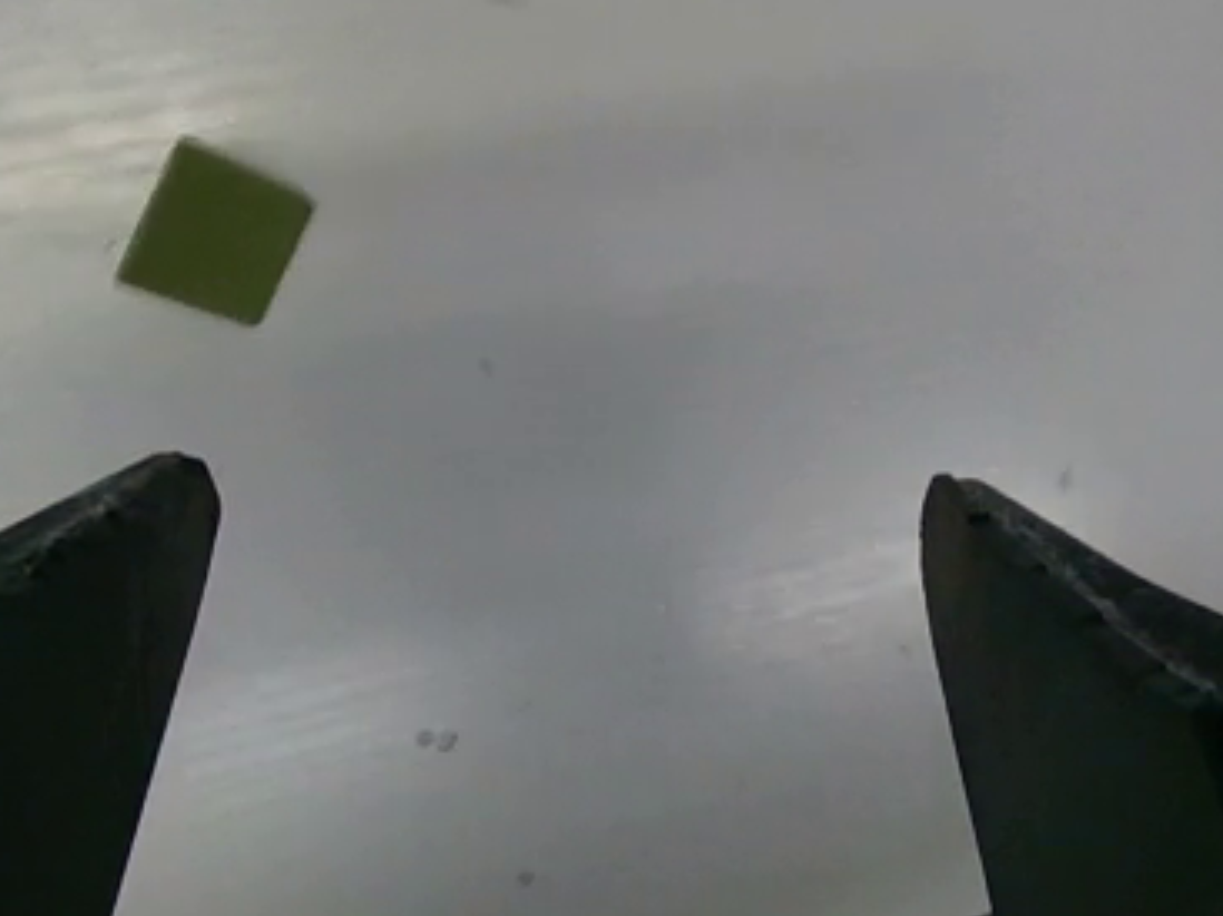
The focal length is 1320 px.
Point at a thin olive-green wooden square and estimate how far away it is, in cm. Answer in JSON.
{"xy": [215, 232], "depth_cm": 25.1}
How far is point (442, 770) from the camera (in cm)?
29.1
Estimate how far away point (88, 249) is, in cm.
25.9
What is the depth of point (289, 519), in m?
0.275
